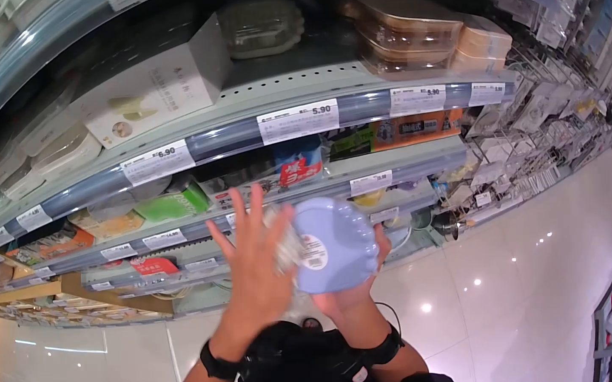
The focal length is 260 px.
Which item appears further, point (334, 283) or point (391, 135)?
point (391, 135)

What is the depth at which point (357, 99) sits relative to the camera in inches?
11.28

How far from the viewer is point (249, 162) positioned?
0.39 metres

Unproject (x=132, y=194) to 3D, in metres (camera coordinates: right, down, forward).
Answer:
(-0.263, 0.001, 0.338)

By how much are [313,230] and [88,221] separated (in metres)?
0.44

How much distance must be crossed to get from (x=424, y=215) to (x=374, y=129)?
1.07 meters

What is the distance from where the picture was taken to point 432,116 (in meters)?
0.49

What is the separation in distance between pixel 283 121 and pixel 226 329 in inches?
9.78

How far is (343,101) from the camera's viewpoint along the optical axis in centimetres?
28.4

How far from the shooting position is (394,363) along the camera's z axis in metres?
0.29

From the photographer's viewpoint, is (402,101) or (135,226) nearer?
(402,101)

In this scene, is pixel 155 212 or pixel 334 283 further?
pixel 155 212

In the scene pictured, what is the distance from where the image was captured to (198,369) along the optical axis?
0.28 m

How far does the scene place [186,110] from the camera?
0.27 meters

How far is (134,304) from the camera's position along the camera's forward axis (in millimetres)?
931

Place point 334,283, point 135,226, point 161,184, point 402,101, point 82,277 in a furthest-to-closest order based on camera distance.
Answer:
point 82,277 > point 135,226 > point 161,184 > point 402,101 > point 334,283

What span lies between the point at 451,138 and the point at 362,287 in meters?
0.46

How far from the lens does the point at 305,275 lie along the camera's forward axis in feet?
0.88

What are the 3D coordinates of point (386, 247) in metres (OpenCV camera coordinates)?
(0.084, 0.056, 0.256)

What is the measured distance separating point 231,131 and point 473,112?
0.60 m

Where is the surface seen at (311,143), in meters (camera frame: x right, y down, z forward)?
(0.009, -0.074, 0.403)

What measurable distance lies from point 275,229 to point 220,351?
0.17m

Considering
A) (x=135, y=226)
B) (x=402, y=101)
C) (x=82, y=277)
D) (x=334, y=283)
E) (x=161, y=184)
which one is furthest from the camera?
(x=82, y=277)
